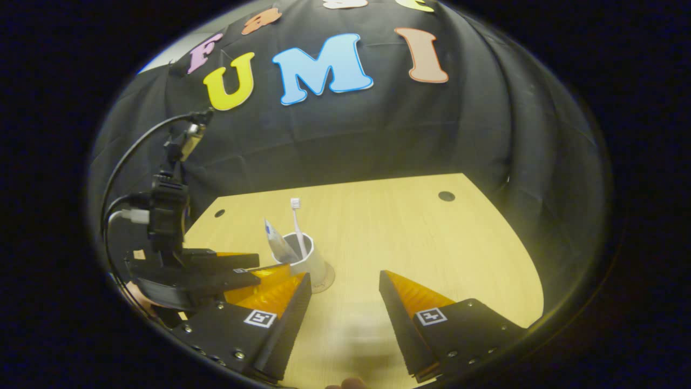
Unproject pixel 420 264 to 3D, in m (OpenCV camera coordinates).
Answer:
(0.147, 0.145, 0.298)

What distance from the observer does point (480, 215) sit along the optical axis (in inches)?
14.34

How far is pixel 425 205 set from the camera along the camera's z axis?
44.4 cm

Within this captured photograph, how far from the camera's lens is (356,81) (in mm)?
444

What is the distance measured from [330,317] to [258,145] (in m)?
0.73

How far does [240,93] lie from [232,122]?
15.7 cm

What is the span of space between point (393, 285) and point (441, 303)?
4.3 centimetres

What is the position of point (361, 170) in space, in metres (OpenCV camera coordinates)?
(0.057, -0.123, 0.640)

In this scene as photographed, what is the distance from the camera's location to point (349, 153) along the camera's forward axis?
61.0 cm

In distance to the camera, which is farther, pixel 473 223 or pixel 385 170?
pixel 385 170

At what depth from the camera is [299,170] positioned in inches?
27.07

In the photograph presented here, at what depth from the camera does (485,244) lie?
0.951 ft

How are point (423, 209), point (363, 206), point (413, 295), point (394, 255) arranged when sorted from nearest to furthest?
point (413, 295), point (394, 255), point (423, 209), point (363, 206)

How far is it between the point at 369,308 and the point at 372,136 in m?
0.56

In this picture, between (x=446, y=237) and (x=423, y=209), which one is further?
(x=423, y=209)

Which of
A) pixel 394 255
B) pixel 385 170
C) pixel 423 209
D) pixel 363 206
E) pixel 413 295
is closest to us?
pixel 413 295

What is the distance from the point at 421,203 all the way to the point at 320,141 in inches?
16.72

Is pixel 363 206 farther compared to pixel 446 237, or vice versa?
pixel 363 206

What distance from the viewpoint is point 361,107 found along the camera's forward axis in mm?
500

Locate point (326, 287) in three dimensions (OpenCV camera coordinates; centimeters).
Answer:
(-3.7, 18.6, 28.6)

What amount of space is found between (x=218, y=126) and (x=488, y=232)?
3.609 ft

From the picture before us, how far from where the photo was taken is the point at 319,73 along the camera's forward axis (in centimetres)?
44.2

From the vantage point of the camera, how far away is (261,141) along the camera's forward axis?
0.63m
